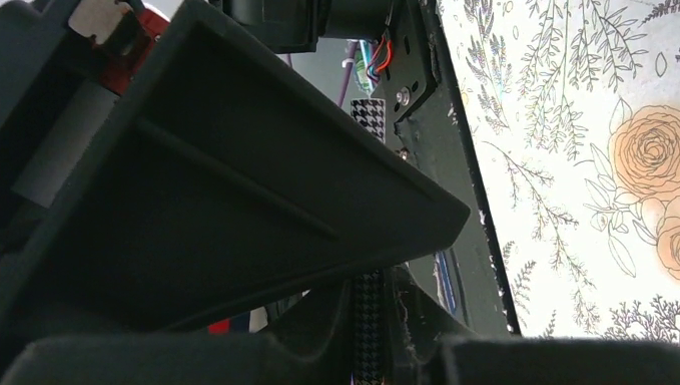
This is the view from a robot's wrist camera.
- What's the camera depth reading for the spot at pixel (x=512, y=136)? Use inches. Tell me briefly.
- Maybe 9.9 in.
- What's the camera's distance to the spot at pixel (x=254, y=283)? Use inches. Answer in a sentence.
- I'd say 3.8 in.
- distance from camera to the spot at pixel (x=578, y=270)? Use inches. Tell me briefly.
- Roughly 8.3 in.
